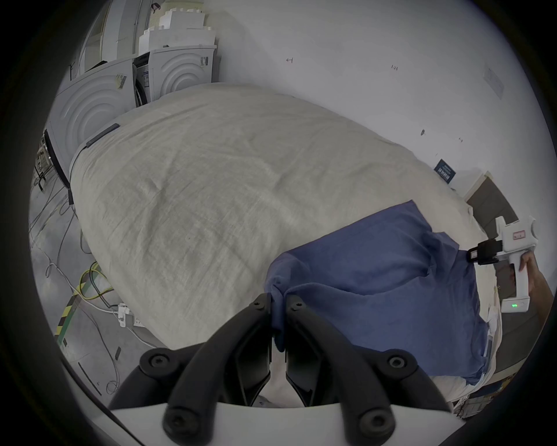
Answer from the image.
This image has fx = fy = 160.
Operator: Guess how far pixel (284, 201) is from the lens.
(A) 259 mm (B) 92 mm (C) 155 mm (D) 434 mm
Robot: (A)
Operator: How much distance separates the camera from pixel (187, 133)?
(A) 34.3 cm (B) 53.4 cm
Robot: (A)
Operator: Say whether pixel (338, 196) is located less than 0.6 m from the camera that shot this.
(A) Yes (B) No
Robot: (A)
